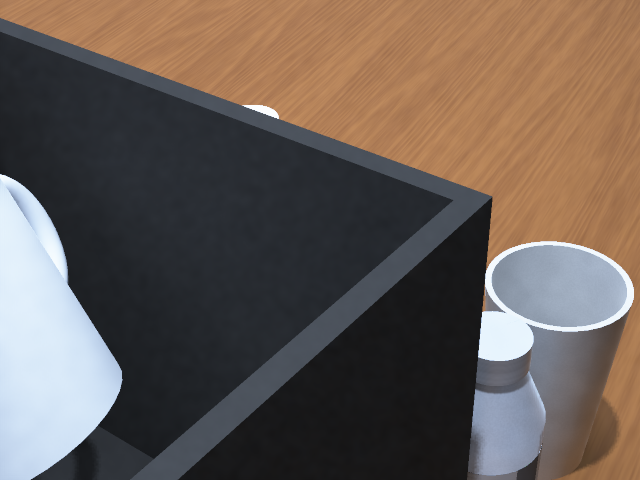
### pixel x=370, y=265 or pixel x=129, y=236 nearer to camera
pixel x=370, y=265

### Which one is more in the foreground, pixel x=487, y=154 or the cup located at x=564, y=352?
the cup located at x=564, y=352

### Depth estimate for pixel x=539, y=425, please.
17.7 inches

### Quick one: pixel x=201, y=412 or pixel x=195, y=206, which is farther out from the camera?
pixel x=201, y=412

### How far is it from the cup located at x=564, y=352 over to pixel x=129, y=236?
7.7 inches

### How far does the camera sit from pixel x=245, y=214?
16.7 inches

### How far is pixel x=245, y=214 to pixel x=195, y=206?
1.1 inches

